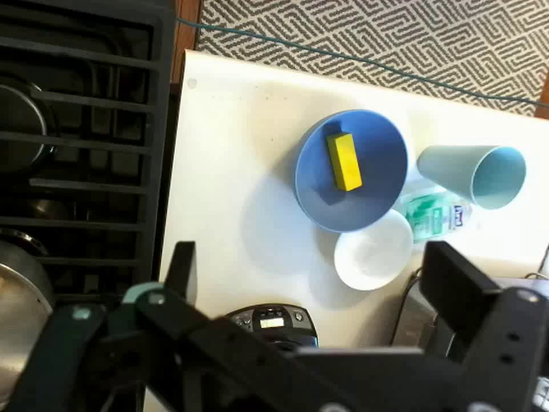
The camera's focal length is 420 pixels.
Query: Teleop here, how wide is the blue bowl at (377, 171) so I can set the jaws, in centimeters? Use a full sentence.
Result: The physical width of the blue bowl at (377, 171) comes out to 14.4 cm.
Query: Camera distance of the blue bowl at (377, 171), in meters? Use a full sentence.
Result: The blue bowl at (377, 171) is at a depth of 0.574 m.
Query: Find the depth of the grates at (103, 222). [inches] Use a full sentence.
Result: The z-distance from the camera to the grates at (103, 222) is 20.7 in.
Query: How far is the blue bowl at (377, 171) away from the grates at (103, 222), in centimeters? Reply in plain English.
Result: Straight-line distance, the blue bowl at (377, 171) to the grates at (103, 222): 37.0 cm.
